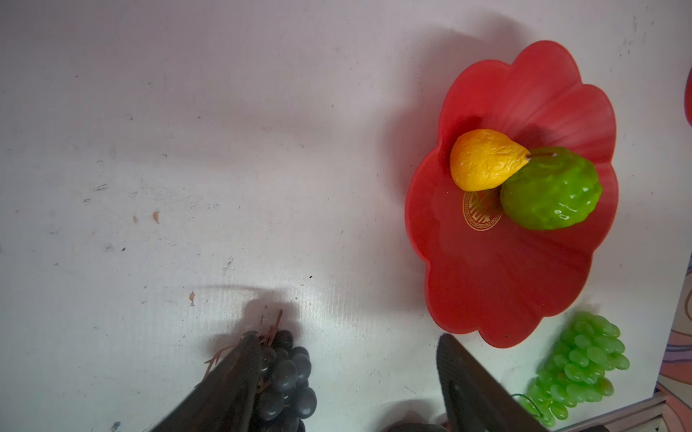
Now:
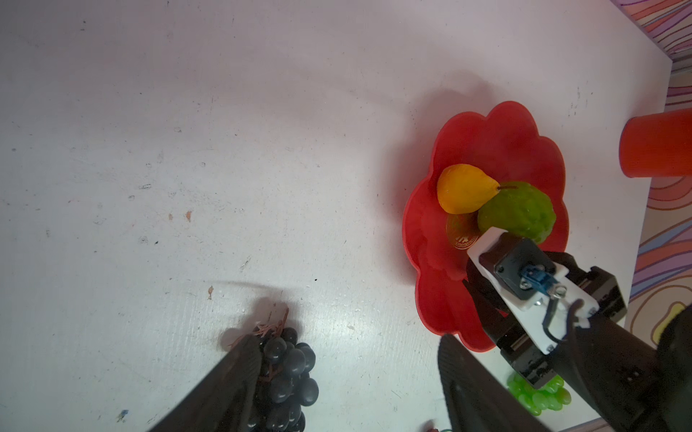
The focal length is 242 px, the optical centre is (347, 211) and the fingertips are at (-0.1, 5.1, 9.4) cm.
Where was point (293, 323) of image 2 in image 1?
[288, 325]
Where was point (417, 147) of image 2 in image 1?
[423, 113]
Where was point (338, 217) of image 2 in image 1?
[331, 204]
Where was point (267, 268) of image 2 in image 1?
[253, 268]
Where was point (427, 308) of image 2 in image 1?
[439, 302]
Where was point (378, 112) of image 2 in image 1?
[372, 73]
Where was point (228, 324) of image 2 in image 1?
[216, 331]
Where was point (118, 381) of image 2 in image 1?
[105, 395]
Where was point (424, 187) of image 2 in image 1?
[433, 161]
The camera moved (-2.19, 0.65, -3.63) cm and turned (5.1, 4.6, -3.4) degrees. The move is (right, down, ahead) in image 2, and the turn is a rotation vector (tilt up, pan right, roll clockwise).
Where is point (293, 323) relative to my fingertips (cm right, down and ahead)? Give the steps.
Match in image 1: (288, 325)
Lens distortion: small
Without the rotation = (288, 325) rotated by (-5.1, -4.6, 3.4) degrees = (256, 351)
Parallax in x = 256 - 293 = -37 px
Pixels from centre = 256 - 347 = -91 px
Depth = (focal length * move right - pixels from centre * move ahead) / parallax = (242 * (-2.19) - (-91) * (-3.63)) / (-37) = (-529.98 - 330.33) / (-37) = -860.31 / (-37) = 23.3 cm
Right of the camera ~ -5.2 cm
Down from the camera ~ 10.1 cm
From the fingertips = (right, down, depth) - fingertips = (-5.2, 10.1, 23.3) - (-0.1, 5.1, 9.4) = (-5.1, 5.0, 13.9) cm
Would the fingertips close on that exact spot? no
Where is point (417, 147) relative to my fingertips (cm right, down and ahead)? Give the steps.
Match in image 1: (423, 113)
Lens distortion: small
Without the rotation = (423, 113) rotated by (-5.1, -4.6, 3.4) degrees = (405, 143)
Parallax in x = 405 - 417 = -12 px
Pixels from centre = 405 - 347 = 58 px
Depth = (focal length * move right - pixels from centre * move ahead) / parallax = (242 * (-2.19) - 58 * (-3.63)) / (-12) = (-529.98 - (-210.54)) / (-12) = -319.44 / (-12) = 26.6 cm
Right of the camera ~ 7.7 cm
Down from the camera ~ -6.6 cm
From the fingertips = (right, down, depth) - fingertips = (7.7, -6.6, 26.6) - (-0.1, 5.1, 9.4) = (7.8, -11.7, 17.2) cm
Would the fingertips close on that exact spot? no
